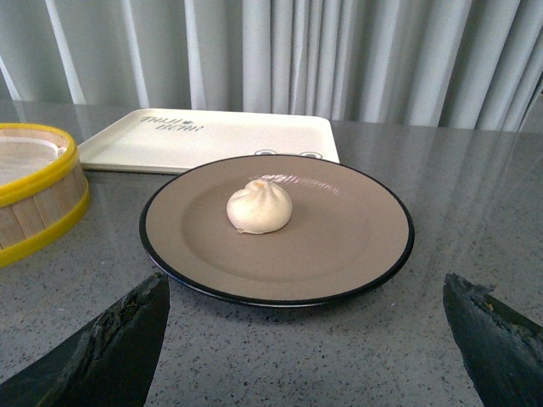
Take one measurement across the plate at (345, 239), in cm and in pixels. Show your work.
Actual span ≈ 21.2 cm
Edges: (140, 231), (413, 231)
Span in the image = 413 − 140 = 273 px
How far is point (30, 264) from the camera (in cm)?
29.6
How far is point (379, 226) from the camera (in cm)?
28.5
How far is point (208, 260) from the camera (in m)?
0.26
